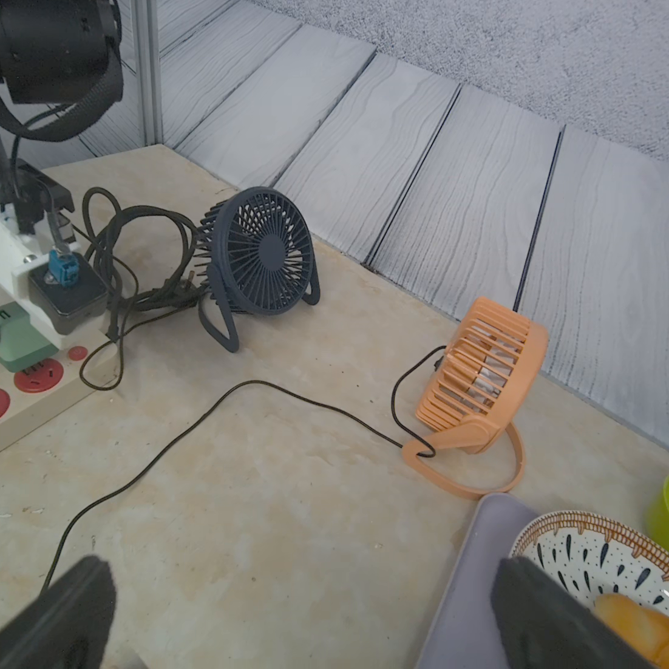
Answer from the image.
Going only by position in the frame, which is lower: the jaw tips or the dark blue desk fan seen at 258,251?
the jaw tips
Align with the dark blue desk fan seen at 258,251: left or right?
left
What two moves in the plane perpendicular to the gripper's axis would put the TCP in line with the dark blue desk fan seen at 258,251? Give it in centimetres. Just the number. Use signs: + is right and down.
[-5.3, 3.4]
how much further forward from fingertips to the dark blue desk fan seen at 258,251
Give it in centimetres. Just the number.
34.7
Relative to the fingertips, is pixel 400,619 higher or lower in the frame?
lower
